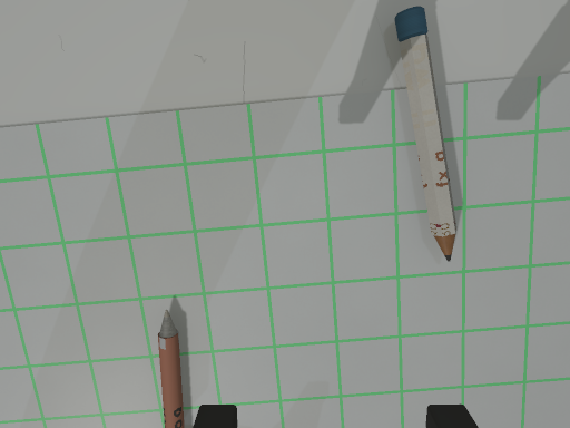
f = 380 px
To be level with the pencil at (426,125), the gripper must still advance 6.1 centimetres.
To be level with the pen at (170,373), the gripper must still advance 6.1 centimetres.
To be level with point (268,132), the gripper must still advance 7.0 centimetres.
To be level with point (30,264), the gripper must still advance 6.9 centimetres.
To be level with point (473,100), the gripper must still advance 7.1 centimetres.
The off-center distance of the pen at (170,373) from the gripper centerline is 6.2 centimetres to the left.
